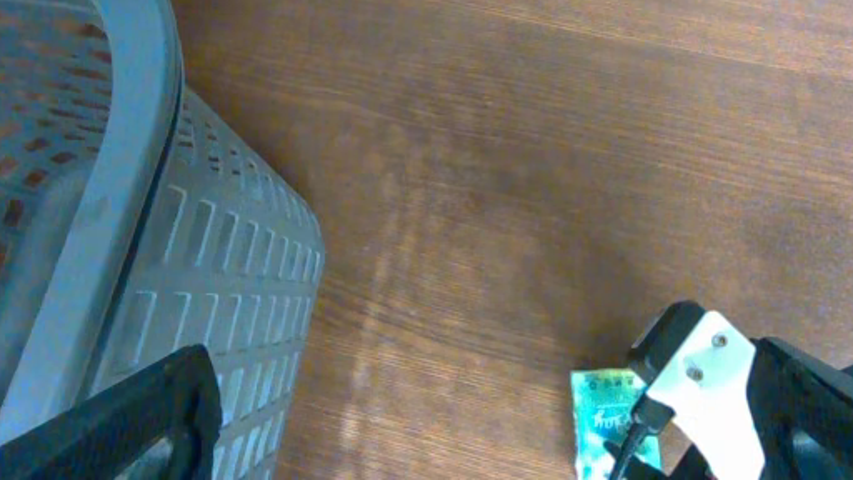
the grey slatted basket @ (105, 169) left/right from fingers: Left by 10.7 centimeters.
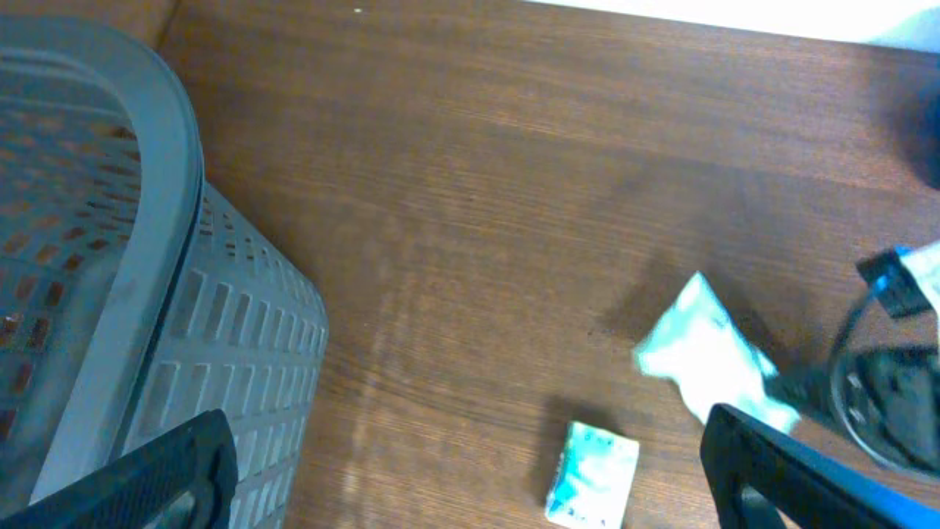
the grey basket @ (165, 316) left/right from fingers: Left by 9.9 centimeters.
